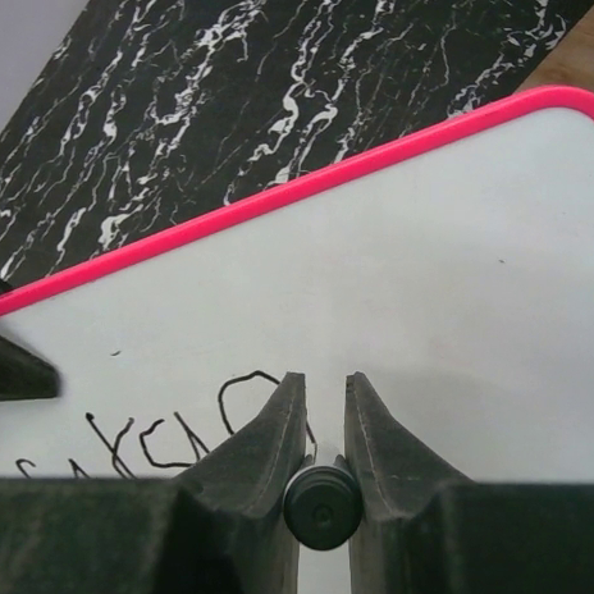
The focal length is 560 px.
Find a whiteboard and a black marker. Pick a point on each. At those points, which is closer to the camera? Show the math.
Whiteboard: at (434, 268), depth ≈ 18.7 cm
Black marker: at (321, 499), depth ≈ 10.1 cm
Comparison: 10.1 < 18.7
Closer to the camera: black marker
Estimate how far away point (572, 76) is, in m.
0.44
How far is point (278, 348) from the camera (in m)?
0.20
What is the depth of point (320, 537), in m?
0.10
